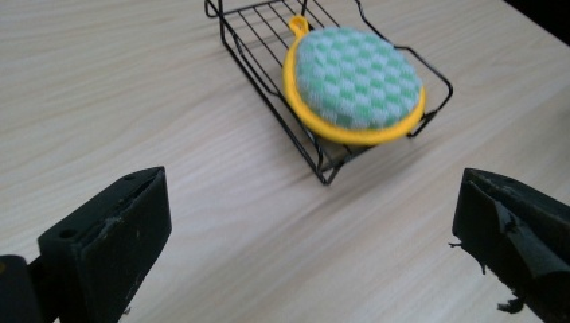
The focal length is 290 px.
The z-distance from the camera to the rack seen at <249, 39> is 32.5 cm.
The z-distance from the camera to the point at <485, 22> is 40.4 cm.
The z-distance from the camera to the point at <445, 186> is 26.2 cm.
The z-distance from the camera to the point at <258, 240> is 21.9 cm.
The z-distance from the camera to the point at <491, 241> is 7.4 cm.
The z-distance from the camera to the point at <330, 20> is 36.1 cm.
